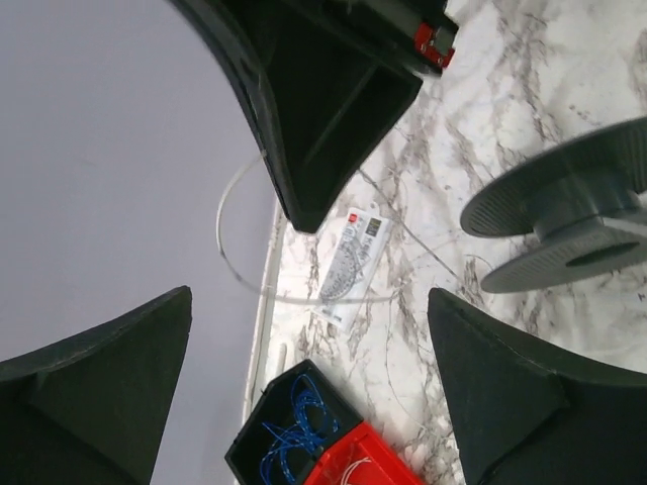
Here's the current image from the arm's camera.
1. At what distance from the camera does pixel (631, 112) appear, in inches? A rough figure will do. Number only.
17
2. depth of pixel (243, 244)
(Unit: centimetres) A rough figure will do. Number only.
68
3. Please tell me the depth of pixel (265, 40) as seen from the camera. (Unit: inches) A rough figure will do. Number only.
5
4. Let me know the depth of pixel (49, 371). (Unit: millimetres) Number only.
73
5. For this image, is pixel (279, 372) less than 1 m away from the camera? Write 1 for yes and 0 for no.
1
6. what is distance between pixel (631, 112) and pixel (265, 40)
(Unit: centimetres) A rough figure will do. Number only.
47
